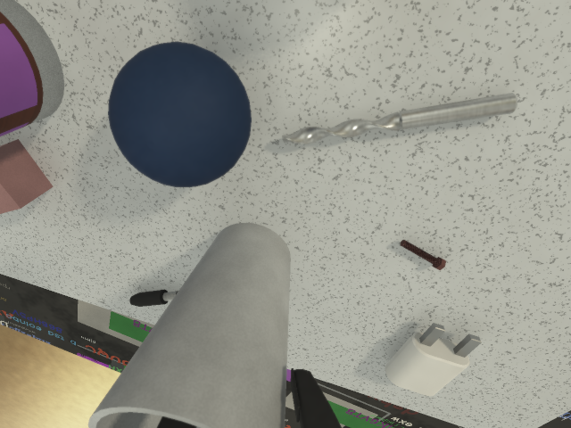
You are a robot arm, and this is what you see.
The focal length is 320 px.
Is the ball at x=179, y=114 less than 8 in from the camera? Yes.
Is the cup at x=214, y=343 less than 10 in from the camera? Yes.
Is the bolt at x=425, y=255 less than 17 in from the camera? Yes.
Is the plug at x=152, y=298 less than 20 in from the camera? Yes.
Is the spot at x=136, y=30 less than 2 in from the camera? No.
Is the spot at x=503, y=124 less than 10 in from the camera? Yes.
